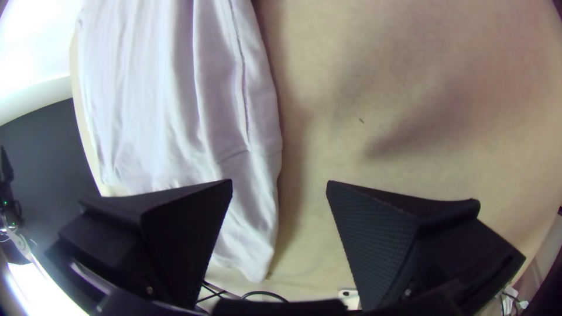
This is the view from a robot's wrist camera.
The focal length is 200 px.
Query: How much larger is the depth of point (299, 158) than that of point (322, 10)?
a: 0.050 m
b: 0.025 m
c: 0.035 m
Result: c
Query: Which is the more faraway one, point (366, 212) or the sleeve at pixel (249, 217)?
a: point (366, 212)
b: the sleeve at pixel (249, 217)
Result: b
Query: what's the real distance point (366, 212) to point (299, 158)
a: 0.133 m
b: 0.038 m
c: 0.020 m
d: 0.071 m
Result: d
